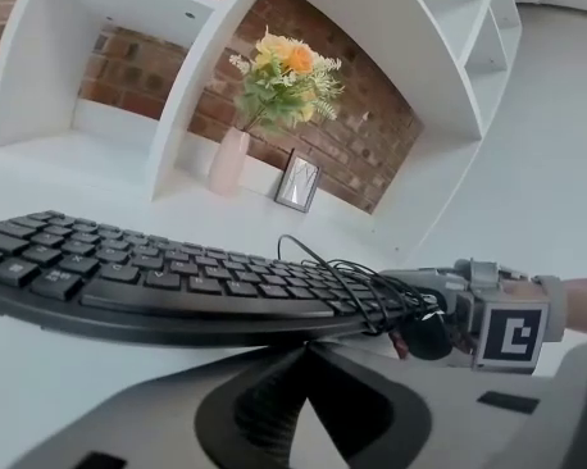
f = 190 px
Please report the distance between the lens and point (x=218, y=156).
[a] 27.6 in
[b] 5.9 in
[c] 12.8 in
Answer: [c] 12.8 in
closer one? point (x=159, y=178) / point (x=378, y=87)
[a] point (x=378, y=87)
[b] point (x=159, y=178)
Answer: [b] point (x=159, y=178)
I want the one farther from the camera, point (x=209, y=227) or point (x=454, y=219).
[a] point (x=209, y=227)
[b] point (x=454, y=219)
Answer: [b] point (x=454, y=219)
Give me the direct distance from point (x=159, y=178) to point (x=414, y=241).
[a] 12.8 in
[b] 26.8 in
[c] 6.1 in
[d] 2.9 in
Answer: [b] 26.8 in
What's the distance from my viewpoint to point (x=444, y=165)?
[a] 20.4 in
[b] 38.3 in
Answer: [a] 20.4 in
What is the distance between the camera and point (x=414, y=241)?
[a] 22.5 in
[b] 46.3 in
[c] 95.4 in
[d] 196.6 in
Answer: [a] 22.5 in
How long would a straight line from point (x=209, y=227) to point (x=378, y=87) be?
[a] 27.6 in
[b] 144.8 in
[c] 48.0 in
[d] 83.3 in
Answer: [a] 27.6 in
